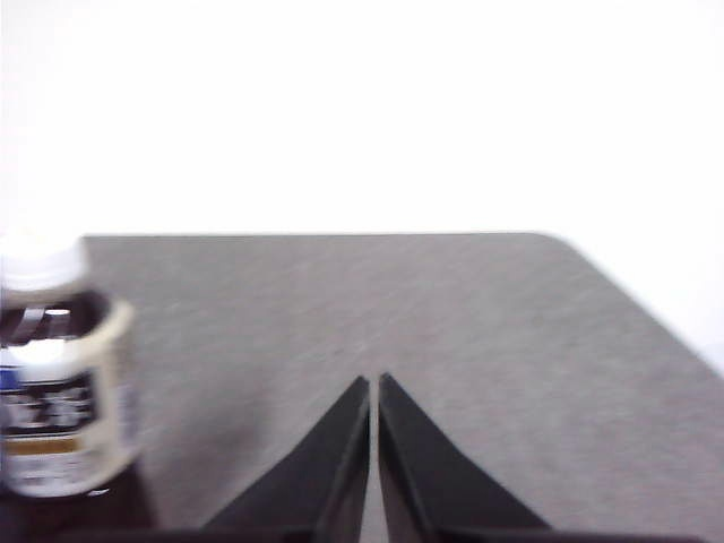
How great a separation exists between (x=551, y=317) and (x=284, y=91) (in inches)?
16.02

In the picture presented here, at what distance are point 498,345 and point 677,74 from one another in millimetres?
444

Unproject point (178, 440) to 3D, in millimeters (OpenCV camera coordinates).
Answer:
(-142, 125, 377)

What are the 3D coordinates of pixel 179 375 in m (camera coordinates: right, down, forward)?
(-0.165, 0.090, 0.441)

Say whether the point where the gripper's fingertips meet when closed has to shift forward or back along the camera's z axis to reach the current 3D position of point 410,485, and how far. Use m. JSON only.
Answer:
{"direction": "back", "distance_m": 0.045}

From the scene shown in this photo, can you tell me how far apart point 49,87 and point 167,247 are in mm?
220

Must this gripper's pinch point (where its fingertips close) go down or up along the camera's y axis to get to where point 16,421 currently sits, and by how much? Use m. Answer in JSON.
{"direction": "down", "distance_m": 0.030}

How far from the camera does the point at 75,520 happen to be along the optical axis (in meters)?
0.230

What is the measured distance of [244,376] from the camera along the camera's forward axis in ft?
1.458

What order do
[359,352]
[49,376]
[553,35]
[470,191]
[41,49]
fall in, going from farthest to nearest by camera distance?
1. [470,191]
2. [553,35]
3. [41,49]
4. [359,352]
5. [49,376]

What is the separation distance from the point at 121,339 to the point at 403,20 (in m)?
0.513

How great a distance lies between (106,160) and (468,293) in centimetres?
46.6

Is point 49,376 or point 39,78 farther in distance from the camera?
point 39,78

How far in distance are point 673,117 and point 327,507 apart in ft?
2.535

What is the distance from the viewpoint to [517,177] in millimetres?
705

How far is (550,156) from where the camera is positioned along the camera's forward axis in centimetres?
69.4

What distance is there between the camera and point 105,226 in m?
0.665

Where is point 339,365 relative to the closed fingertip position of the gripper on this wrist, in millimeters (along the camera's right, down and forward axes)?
(-30, 58, 343)

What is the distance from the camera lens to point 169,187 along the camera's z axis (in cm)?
65.1

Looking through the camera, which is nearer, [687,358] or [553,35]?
[687,358]

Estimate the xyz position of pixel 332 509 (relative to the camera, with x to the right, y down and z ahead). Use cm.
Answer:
(-0.6, 3.4, 7.3)

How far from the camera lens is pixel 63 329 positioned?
0.660ft

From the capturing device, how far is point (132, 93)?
23.22 inches

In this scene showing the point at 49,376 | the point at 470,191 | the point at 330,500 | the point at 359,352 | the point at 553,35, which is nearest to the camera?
the point at 330,500

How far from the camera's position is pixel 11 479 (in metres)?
0.220

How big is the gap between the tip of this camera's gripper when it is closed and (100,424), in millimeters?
152

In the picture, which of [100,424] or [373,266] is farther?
[373,266]
